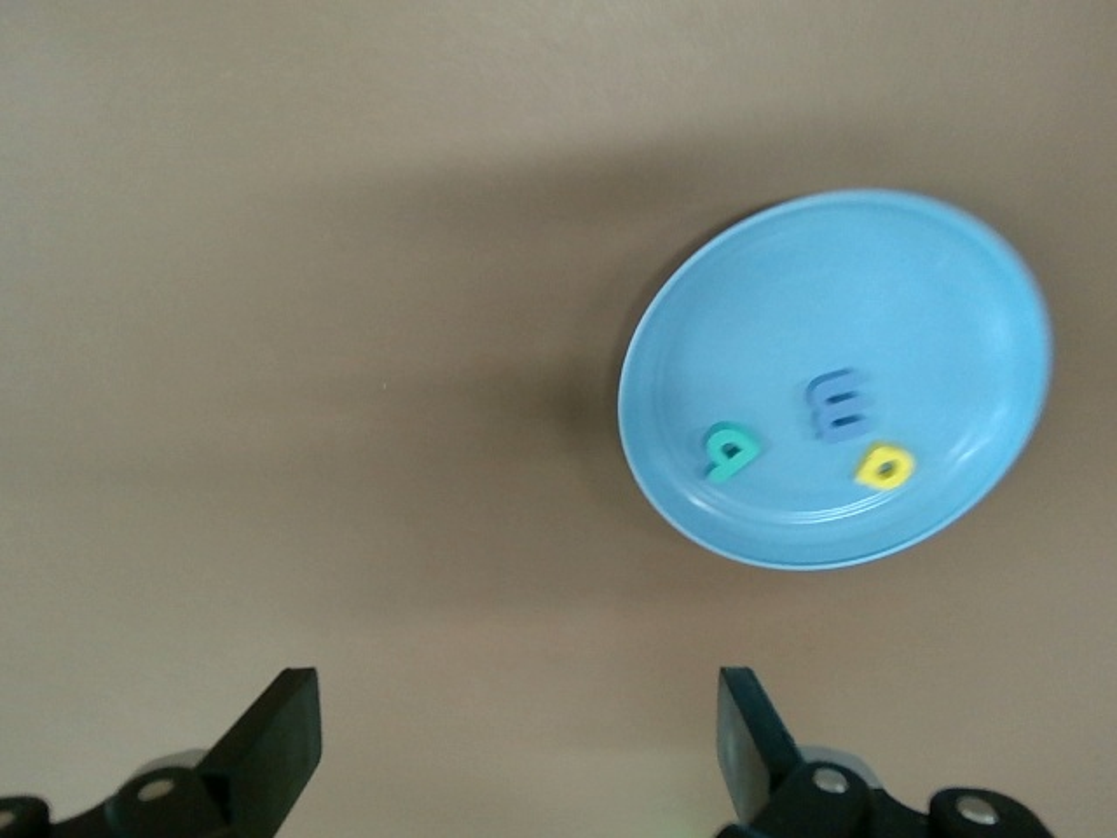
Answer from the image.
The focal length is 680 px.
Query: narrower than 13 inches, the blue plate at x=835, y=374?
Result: yep
